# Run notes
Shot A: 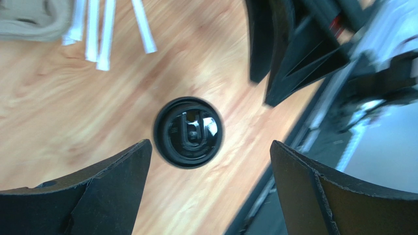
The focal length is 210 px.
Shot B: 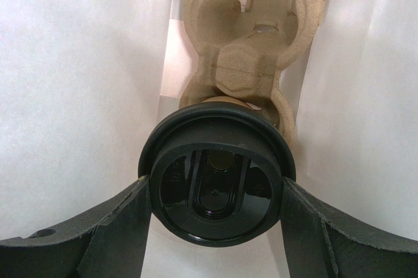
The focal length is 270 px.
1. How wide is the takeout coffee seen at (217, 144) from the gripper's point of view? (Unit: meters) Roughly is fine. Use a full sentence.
A gripper closing on the takeout coffee seen at (217, 144) needs an opening of about 0.08 meters.
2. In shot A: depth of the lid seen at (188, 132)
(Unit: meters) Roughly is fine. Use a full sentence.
In camera coordinates, the lid seen at (188, 132) has a depth of 0.24 meters.
